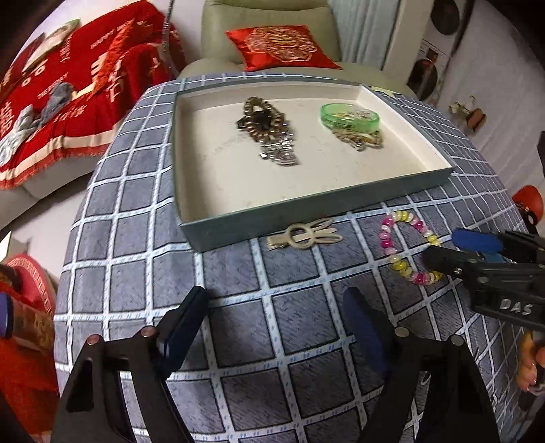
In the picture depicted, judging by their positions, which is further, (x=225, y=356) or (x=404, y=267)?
(x=404, y=267)

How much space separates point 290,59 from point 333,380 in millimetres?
934

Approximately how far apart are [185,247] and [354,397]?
0.148 meters

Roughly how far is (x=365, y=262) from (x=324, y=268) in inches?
1.26

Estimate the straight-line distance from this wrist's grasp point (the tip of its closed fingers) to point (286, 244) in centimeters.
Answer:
3.0

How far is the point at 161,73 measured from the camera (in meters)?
0.506

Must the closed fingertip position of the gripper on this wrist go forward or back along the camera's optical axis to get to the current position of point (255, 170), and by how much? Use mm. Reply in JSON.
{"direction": "forward", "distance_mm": 42}

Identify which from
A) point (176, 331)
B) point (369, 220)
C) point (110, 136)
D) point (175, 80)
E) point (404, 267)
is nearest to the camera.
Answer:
point (176, 331)

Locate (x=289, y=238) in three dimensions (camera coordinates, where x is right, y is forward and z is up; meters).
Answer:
(0.009, 0.137, -0.003)

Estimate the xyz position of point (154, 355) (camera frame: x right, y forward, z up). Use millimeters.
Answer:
(-47, 62, -48)

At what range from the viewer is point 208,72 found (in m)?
0.481

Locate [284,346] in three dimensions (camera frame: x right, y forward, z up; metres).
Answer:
(0.006, 0.109, -0.065)

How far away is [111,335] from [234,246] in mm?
111

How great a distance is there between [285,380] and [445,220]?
0.214 m

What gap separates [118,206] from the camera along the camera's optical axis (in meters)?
0.147

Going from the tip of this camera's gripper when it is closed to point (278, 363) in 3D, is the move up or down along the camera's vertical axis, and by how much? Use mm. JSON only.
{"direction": "down", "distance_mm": 39}

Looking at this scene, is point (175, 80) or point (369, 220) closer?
point (369, 220)

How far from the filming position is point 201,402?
0.283 ft

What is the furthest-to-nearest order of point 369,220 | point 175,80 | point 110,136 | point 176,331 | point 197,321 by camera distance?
point 110,136 > point 175,80 > point 369,220 > point 197,321 > point 176,331

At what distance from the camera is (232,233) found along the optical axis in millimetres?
128

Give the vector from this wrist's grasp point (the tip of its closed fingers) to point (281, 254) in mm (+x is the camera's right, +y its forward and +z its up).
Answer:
(5, 8, 21)

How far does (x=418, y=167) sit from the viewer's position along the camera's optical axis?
0.208 m

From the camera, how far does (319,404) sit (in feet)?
0.296

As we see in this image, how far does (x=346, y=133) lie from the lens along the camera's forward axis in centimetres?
20.0

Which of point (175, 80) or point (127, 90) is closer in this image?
point (175, 80)

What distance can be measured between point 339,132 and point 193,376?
0.251 metres

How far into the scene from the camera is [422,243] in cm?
15.3
